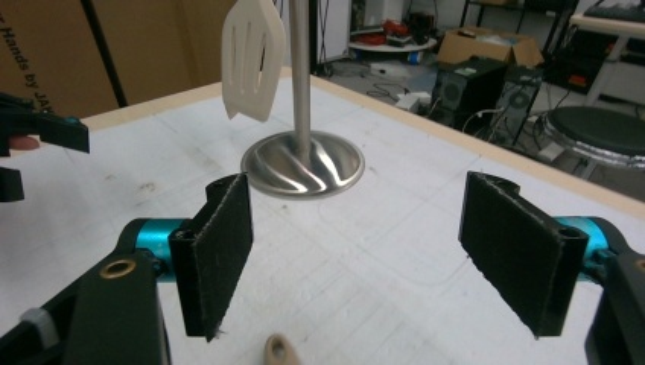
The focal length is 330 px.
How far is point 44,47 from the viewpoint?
148.0 cm

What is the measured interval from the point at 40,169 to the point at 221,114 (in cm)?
23.1

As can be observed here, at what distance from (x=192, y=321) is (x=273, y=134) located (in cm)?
40.3

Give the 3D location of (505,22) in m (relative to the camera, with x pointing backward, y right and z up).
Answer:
(-2.784, 1.552, 1.357)

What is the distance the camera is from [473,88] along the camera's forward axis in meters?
1.57

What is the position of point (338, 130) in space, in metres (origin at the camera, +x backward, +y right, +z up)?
(-0.472, 0.022, 0.074)

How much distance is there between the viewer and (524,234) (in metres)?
0.07

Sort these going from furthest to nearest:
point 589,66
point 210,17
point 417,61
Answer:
point 417,61 > point 589,66 > point 210,17

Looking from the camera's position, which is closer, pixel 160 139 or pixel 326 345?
pixel 326 345

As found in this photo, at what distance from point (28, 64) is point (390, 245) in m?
1.91

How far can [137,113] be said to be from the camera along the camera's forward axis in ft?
1.77

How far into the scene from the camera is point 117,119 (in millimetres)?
521

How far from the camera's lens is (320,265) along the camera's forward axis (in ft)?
0.91

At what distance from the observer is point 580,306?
25.0 centimetres

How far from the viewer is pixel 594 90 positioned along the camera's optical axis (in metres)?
1.54

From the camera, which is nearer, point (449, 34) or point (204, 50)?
point (204, 50)

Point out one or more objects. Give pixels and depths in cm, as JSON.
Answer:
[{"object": "stand", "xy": [301, 161], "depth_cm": 38.9}, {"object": "spatula", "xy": [253, 57], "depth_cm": 28.4}]

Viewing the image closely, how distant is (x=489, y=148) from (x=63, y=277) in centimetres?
50.6
